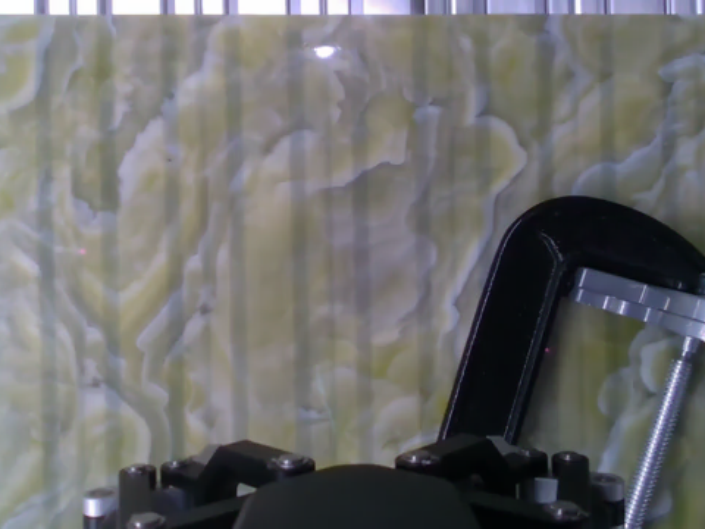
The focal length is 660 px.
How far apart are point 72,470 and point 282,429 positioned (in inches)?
5.16

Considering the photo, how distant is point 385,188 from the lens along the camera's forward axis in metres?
0.415

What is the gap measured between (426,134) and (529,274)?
0.353 feet

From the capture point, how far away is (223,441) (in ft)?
1.365

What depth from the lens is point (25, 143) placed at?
415mm

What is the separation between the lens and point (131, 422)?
416 mm

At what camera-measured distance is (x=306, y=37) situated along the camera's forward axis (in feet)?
1.360

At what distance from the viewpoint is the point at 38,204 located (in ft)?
1.362

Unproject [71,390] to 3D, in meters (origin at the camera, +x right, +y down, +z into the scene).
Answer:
(-0.173, 0.077, 0.416)

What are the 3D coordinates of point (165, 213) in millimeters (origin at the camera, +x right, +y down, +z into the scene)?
(-116, -32, 415)

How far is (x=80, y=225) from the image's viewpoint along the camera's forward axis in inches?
16.34

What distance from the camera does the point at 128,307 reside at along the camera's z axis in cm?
41.5

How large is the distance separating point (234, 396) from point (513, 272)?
0.189 metres

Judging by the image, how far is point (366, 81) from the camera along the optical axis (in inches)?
16.32

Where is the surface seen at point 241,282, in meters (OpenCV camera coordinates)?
(-0.069, 0.011, 0.415)

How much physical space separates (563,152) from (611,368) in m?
0.139

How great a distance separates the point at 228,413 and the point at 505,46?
28.8 centimetres

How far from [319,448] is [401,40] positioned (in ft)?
0.854
